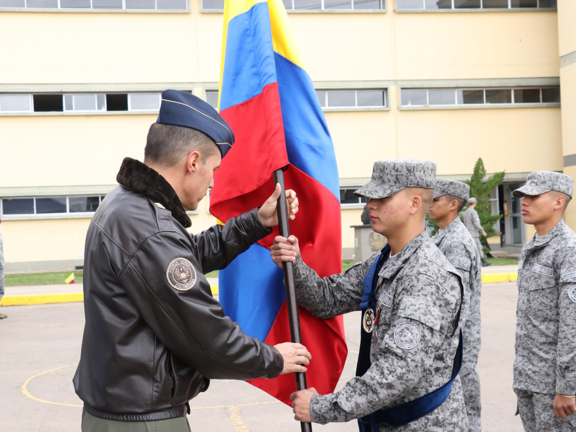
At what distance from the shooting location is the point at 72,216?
18.5m

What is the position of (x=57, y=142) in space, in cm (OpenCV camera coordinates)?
(-772, -247, 1830)

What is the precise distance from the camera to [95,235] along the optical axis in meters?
2.04

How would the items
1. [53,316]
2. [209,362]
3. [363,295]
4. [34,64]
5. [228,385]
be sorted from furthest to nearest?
[34,64] → [53,316] → [228,385] → [363,295] → [209,362]

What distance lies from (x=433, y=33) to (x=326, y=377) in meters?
19.0

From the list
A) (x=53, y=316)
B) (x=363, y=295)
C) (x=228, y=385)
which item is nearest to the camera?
(x=363, y=295)

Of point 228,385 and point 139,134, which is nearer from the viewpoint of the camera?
point 228,385

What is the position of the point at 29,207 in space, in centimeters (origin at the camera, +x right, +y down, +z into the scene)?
(-870, -30, 1844)

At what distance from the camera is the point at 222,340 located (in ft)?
6.48

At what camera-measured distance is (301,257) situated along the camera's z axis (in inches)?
114

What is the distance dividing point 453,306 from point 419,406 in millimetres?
452

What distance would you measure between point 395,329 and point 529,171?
19535 mm

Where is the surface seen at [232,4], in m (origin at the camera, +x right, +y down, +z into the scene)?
(-0.32, -1.21, 3.09)

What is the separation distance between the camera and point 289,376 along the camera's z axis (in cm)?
287

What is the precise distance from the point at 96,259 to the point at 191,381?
58cm

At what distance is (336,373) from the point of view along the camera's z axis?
2935 mm

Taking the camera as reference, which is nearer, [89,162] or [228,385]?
[228,385]

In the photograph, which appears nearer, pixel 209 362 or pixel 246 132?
pixel 209 362

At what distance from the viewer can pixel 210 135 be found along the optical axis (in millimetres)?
2227

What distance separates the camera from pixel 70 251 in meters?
18.6

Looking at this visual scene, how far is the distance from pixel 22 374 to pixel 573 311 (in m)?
6.16

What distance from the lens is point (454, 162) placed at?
1982cm

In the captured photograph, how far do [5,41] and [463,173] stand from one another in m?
16.5
